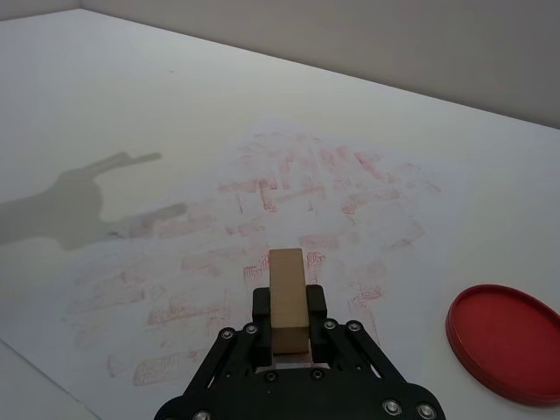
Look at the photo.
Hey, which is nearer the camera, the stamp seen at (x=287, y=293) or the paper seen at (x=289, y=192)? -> The stamp
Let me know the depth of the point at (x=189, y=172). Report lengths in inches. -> 11.4 inches
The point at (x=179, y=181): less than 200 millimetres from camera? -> Nope
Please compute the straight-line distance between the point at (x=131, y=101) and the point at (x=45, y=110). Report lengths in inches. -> 3.5 inches
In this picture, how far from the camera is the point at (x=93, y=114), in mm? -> 365 millimetres
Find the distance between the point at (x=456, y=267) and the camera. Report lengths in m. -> 0.222 metres
